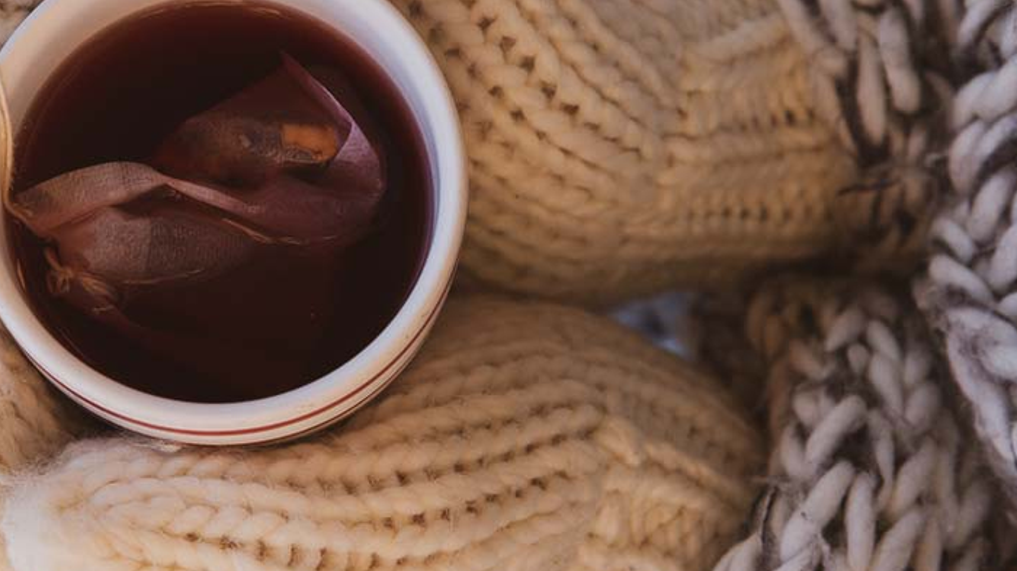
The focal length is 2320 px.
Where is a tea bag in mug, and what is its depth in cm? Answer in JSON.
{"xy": [208, 195], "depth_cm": 42.3}
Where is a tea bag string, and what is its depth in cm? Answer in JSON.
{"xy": [2, 125], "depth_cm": 41.9}
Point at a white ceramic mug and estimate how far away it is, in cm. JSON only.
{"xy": [32, 63], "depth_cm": 42.6}
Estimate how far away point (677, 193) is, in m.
0.488
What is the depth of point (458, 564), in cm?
43.6
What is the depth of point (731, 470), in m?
0.500
